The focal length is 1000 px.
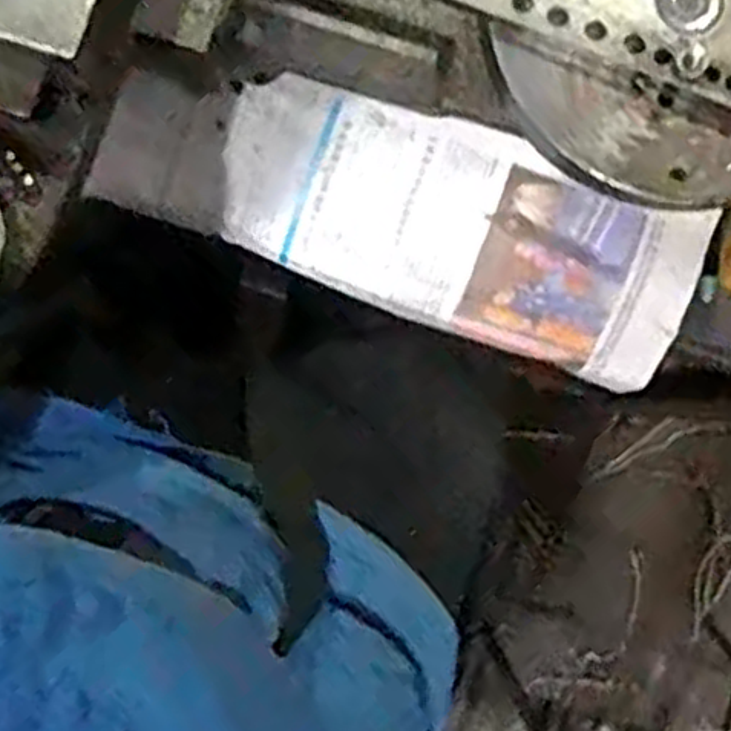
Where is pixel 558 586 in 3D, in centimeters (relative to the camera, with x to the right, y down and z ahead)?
(25.2, 28.4, 135.7)

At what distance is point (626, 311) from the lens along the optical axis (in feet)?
1.886

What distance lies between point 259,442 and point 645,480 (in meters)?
0.849

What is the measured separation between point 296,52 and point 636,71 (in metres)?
0.193

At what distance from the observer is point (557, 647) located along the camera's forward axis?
1.328 meters

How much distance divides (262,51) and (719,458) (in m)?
1.005

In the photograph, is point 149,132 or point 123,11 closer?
point 123,11

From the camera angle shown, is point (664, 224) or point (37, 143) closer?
point (37, 143)

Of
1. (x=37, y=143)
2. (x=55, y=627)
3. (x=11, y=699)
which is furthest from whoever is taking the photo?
(x=37, y=143)

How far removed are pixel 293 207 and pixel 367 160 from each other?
5.1 cm

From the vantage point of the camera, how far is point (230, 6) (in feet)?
1.515

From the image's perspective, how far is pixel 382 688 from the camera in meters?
0.574

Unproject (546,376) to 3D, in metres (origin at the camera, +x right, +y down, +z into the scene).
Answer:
(0.126, 0.006, 0.706)

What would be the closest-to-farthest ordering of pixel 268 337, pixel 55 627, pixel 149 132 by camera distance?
pixel 55 627 → pixel 149 132 → pixel 268 337

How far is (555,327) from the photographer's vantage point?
587 millimetres

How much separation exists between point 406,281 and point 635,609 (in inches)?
34.67

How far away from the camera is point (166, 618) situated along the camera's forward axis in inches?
16.67

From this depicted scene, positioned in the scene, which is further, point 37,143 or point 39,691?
point 37,143

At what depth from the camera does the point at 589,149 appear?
45.9 cm

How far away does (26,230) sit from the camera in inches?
17.74

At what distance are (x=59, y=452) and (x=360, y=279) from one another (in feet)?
0.659

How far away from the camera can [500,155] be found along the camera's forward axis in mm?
560

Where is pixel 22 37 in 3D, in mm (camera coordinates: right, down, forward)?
(-141, -134, 391)
